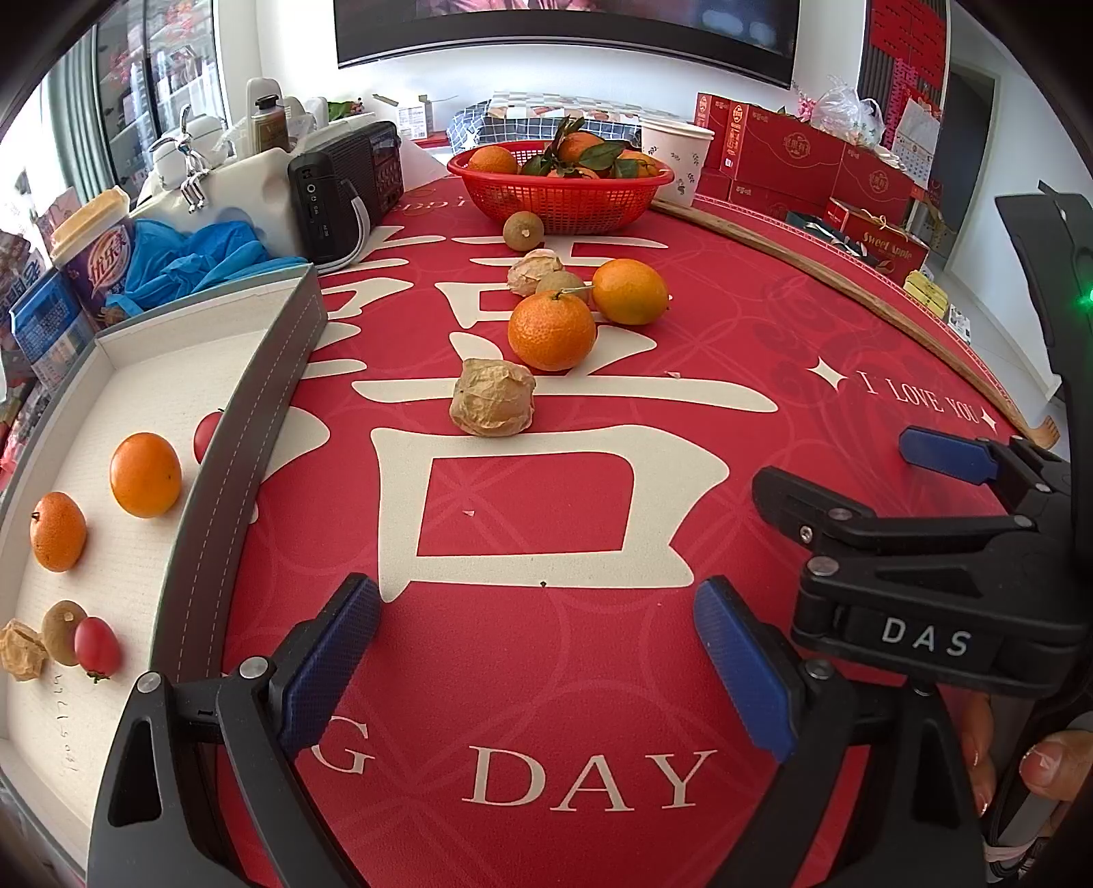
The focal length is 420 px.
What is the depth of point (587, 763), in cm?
8.8
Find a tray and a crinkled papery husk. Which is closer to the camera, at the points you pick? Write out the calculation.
Tray: pixel (233, 346), depth ≈ 18.8 cm
Crinkled papery husk: pixel (491, 399), depth ≈ 13.5 cm
Compare the depths: 13.5 < 18.8
Closer to the camera: crinkled papery husk
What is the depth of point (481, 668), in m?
0.104
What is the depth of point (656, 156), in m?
0.289
